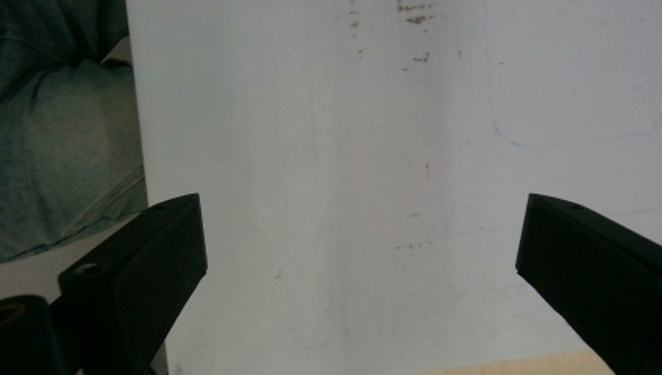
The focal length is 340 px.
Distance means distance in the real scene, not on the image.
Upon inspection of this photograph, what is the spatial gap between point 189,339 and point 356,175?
7.80 inches

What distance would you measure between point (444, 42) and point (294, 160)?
0.542ft

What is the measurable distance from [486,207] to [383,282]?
0.114 m

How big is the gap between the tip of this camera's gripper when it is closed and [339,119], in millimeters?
188

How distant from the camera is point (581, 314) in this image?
78mm

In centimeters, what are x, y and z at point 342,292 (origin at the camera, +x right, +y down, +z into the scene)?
(1.1, 9.2, 29.5)

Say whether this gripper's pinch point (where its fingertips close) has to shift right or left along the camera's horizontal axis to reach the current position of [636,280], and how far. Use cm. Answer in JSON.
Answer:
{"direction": "right", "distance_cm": 4.9}

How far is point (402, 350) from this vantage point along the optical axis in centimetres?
30.1

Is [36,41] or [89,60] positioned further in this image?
[89,60]

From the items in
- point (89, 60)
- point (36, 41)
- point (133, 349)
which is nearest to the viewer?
point (133, 349)

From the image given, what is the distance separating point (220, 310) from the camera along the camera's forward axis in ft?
0.940

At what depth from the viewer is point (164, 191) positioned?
279 mm

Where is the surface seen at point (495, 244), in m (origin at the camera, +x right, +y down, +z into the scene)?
(0.149, 0.052, 0.305)

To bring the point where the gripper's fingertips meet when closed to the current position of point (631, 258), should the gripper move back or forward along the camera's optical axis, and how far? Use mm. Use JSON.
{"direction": "back", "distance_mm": 46}

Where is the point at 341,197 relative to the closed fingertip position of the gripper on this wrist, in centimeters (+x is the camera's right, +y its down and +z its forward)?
(0.0, 0.2, 17.9)

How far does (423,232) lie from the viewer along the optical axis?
29.9cm

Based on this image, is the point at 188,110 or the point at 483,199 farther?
the point at 483,199

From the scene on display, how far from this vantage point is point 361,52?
28.8cm

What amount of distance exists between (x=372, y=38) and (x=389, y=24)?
19 mm

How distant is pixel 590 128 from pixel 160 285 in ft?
1.214

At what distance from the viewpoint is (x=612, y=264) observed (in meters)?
0.069

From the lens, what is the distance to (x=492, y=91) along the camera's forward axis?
29.9 cm

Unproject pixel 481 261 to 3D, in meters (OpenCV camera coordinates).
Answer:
(0.136, 0.067, 0.304)

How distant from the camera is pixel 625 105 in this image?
1.018 ft

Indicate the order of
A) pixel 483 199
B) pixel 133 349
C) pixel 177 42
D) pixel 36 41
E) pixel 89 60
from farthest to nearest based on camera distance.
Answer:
pixel 89 60, pixel 36 41, pixel 483 199, pixel 177 42, pixel 133 349

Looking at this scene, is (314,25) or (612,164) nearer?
(314,25)

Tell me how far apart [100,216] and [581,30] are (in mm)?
521
